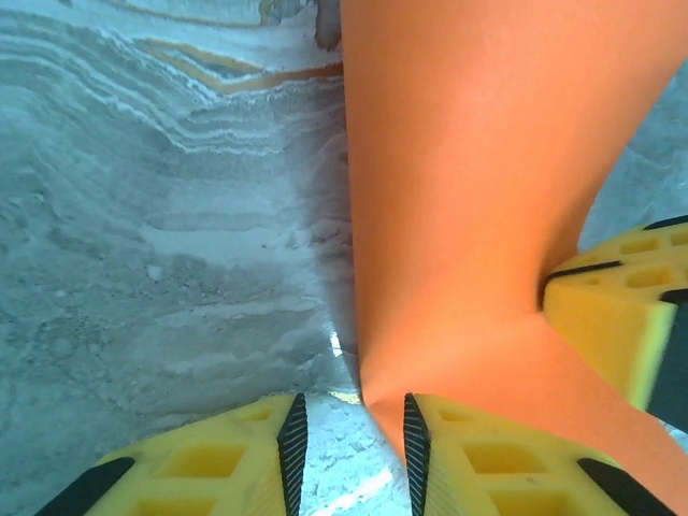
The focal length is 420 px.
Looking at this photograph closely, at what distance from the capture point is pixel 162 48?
0.236 feet

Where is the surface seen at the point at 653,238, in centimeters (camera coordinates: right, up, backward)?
(9.4, 0.6, -12.9)

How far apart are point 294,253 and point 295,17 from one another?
0.05m

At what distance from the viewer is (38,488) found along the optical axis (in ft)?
0.24

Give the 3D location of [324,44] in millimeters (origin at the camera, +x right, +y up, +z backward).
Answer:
(-5, 44, -87)

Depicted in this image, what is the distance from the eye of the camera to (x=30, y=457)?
0.07 m

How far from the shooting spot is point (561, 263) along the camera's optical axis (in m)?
0.14

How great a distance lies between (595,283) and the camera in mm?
125

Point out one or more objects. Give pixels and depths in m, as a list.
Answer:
- paper (473, 194): 0.110 m

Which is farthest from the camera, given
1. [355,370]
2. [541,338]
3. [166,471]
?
[541,338]

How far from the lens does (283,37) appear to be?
8.2cm

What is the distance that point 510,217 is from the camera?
0.397 ft

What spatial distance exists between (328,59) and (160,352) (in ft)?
0.22

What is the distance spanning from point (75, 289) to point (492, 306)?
10.7 centimetres

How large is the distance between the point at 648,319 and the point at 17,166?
13.5 centimetres

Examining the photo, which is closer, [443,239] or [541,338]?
[443,239]

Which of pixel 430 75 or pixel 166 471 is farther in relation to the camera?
pixel 430 75

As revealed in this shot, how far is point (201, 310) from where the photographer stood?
8.3cm
